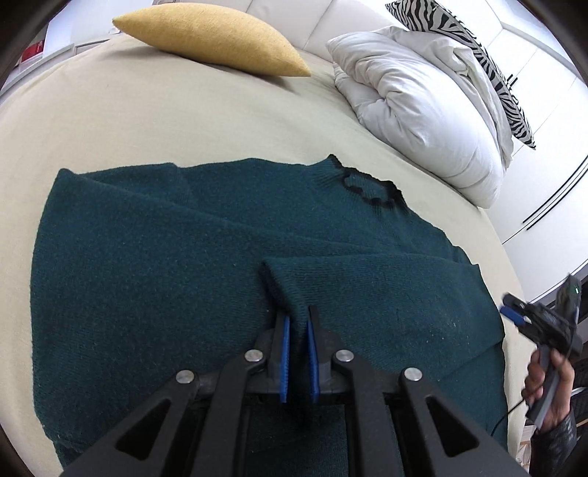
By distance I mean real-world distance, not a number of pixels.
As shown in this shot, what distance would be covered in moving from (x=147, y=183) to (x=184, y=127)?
0.083m

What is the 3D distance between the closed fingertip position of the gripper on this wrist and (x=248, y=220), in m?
0.063

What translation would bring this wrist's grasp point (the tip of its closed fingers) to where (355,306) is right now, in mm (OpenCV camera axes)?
(37, -3, 0)

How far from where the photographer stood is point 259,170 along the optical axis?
0.161 meters

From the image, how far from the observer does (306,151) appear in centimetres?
22.1

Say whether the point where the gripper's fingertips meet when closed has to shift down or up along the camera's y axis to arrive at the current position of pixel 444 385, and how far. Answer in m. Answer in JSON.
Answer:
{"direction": "down", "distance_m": 0.076}

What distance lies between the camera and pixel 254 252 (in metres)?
0.124

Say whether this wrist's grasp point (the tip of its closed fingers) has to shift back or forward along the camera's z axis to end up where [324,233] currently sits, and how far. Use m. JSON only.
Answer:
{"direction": "forward", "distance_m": 0.031}

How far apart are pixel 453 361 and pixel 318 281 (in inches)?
5.98

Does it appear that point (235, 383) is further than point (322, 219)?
No

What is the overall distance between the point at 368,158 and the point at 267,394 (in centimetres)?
31.8

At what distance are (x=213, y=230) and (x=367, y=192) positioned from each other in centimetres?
16.5

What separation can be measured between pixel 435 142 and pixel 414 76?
0.142 m

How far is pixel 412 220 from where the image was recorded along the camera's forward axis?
0.242 metres

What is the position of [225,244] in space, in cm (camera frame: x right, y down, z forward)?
(-3.7, -0.5, 11.7)

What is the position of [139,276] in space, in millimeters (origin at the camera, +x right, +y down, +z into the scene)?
(-73, 11, 87)

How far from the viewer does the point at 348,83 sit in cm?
51.9

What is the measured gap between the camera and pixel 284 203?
0.521 ft

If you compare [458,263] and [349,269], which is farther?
[458,263]

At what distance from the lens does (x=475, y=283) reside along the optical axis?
0.248m

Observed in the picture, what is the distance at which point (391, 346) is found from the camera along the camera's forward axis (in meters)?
0.128

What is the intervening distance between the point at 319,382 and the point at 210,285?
0.068 m

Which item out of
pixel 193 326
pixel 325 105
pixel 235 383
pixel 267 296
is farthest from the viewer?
pixel 325 105

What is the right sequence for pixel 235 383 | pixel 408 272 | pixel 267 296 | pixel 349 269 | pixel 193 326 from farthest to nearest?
pixel 408 272
pixel 349 269
pixel 267 296
pixel 193 326
pixel 235 383

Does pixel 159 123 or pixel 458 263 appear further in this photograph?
pixel 458 263

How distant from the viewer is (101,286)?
75mm

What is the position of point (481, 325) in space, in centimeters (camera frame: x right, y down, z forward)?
(23.9, 9.1, 20.4)
